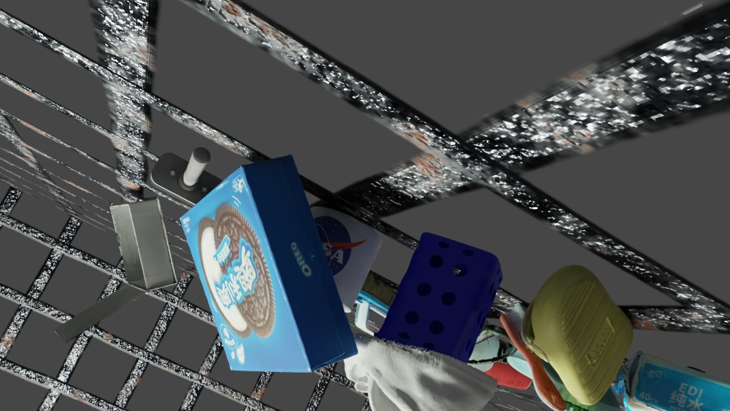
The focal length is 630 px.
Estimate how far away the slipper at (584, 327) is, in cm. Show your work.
Edges: (540, 288), (617, 373)
True size across the line of sight: about 10.3 cm
Size in the image = sqrt((617 - 540)^2 + (373 - 288)^2) = 115 px
Distance from the camera = focal length * true size / size in the image = 630 * 10.3 / 115 = 56.4 cm
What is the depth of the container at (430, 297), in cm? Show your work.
Edges: (465, 244), (423, 348)
True size across the line of sight: about 11.1 cm
Size in the image = sqrt((465 - 423)^2 + (348 - 244)^2) = 112 px
Distance from the camera = focal length * true size / size in the image = 630 * 11.1 / 112 = 62.4 cm
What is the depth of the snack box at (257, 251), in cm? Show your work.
Edges: (237, 168), (305, 373)
True size across the line of sight: about 22.7 cm
Size in the image = sqrt((305 - 237)^2 + (373 - 168)^2) = 216 px
Distance from the camera = focal length * true size / size in the image = 630 * 22.7 / 216 = 66.2 cm
